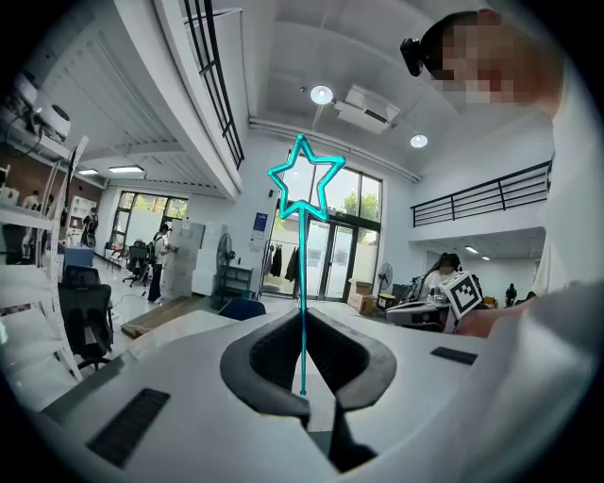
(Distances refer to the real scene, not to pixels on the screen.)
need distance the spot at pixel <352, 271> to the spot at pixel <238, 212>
4.28m
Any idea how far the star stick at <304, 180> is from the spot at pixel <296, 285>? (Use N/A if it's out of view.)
3.63m
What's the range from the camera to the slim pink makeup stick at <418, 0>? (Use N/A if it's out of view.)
N/A
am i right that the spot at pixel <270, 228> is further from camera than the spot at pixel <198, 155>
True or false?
True
